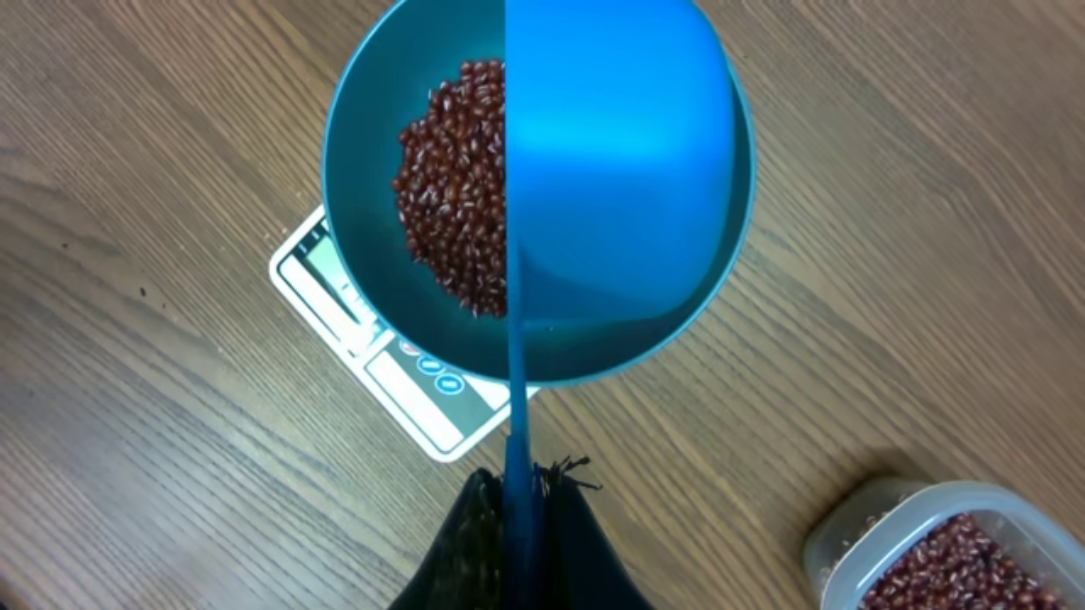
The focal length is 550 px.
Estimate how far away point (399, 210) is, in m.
0.255
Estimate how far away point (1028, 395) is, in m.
0.310
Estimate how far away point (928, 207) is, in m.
0.307
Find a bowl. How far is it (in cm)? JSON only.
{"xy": [431, 33], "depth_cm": 23.1}
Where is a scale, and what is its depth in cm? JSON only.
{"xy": [446, 405], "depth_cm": 30.1}
